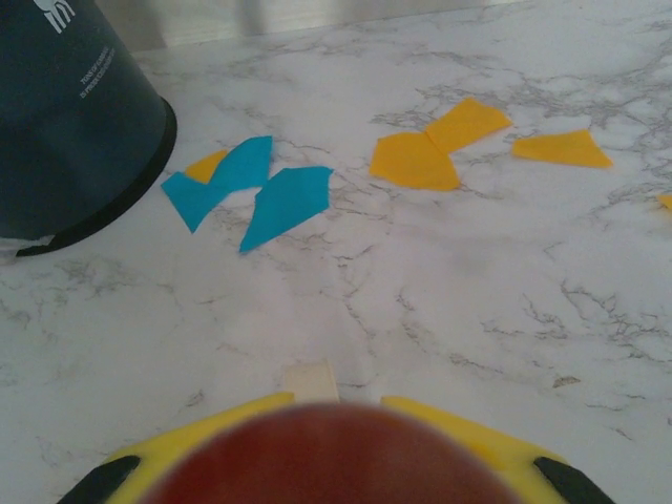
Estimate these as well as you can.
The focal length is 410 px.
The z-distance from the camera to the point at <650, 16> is 36.9 centimetres.
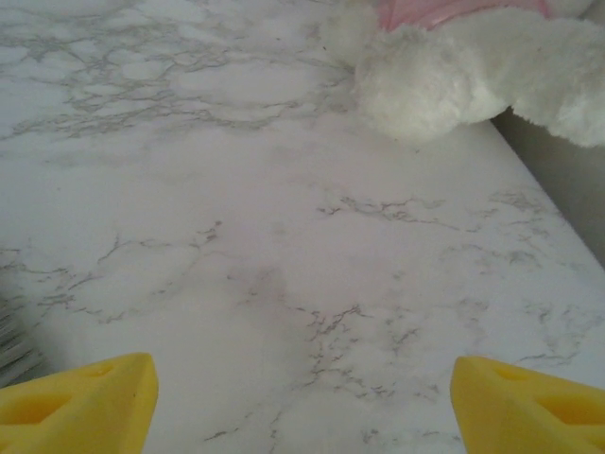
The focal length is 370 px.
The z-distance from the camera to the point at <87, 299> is 17.7 centimetres.
